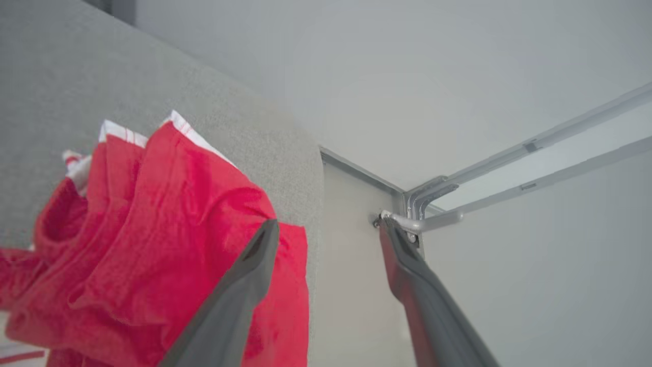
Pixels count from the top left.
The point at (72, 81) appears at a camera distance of 0.230 m.
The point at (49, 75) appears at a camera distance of 0.224 m.
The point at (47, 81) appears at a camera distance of 0.223 m.
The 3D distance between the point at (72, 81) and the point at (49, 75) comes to 0.020 m.
